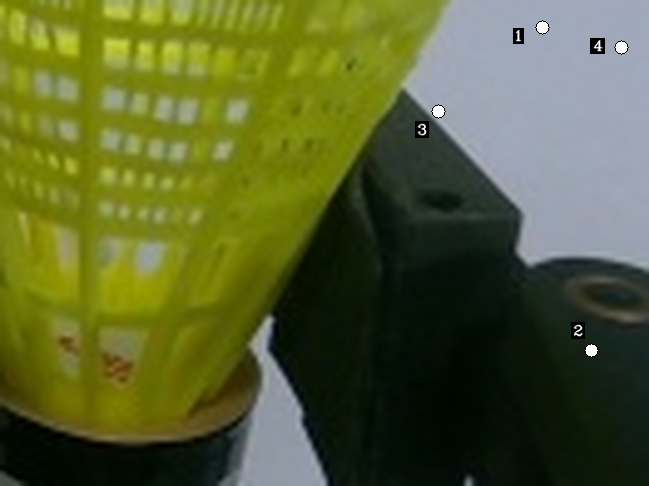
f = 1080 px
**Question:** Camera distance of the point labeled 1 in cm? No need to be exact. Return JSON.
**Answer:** {"value_cm": 32}

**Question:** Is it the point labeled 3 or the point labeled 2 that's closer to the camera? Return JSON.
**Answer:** {"value": "point labeled 2"}

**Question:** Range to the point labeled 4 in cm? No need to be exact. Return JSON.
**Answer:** {"value_cm": 33}

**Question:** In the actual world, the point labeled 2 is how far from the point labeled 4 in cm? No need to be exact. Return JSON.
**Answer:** {"value_cm": 27}

